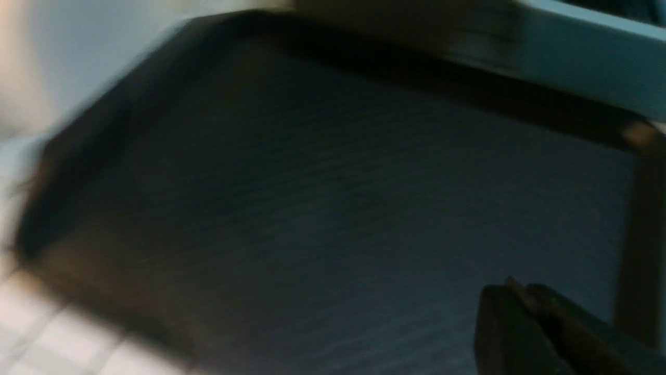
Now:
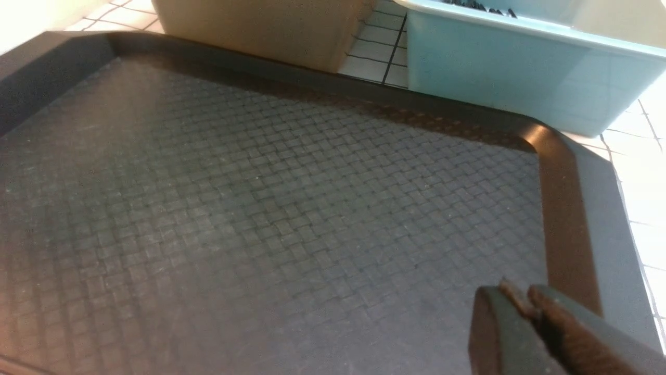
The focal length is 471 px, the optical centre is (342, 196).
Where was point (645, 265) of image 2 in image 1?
out of view
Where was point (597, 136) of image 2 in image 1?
out of view
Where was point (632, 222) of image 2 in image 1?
out of view
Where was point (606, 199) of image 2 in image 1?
out of view
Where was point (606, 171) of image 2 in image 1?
out of view
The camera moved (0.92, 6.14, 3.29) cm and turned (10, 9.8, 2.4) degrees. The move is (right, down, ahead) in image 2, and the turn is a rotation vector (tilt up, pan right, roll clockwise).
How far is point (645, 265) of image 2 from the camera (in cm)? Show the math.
Same point in image 1: out of view, so can't triangulate
Estimated depth ≈ 29.8 cm
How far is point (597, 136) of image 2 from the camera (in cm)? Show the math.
Same point in image 1: out of view, so can't triangulate
Estimated depth ≈ 40.2 cm
